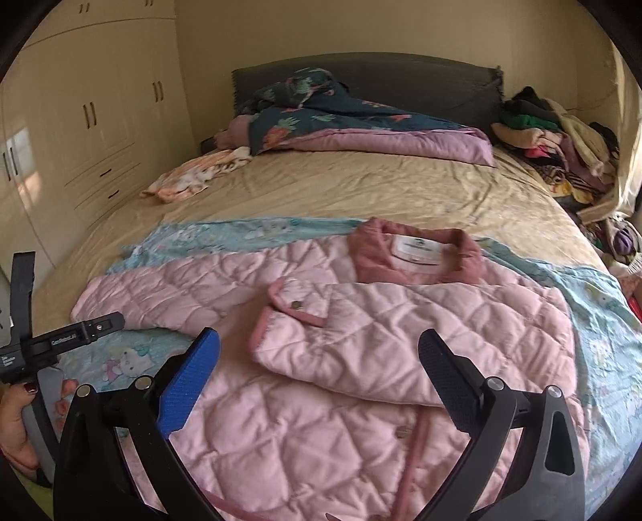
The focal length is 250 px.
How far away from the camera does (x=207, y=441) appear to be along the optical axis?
182mm

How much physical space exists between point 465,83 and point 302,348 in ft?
6.322

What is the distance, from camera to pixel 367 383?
0.693 feet

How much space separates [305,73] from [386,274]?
51.99 inches

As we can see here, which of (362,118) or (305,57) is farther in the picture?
(305,57)

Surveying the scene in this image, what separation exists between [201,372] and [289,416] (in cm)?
16.2

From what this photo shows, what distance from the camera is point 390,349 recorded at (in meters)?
0.235

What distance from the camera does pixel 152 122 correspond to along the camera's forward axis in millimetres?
1610

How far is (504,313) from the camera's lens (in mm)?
245

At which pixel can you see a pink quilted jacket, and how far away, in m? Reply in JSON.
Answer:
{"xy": [360, 401], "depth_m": 0.219}

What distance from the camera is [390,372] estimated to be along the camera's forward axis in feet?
0.705

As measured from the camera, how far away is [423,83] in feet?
4.112

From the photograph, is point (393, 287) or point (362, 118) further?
point (362, 118)

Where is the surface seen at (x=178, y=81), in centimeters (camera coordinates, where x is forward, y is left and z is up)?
(169.9, 144.6, 186.6)

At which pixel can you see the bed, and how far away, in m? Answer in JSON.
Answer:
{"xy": [360, 192], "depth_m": 0.657}

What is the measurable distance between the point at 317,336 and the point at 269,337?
52 millimetres

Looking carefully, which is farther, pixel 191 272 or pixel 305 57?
pixel 305 57

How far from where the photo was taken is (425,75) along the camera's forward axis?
1.218 metres

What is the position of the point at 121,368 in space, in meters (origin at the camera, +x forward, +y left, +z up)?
(0.265, 0.310, -0.165)
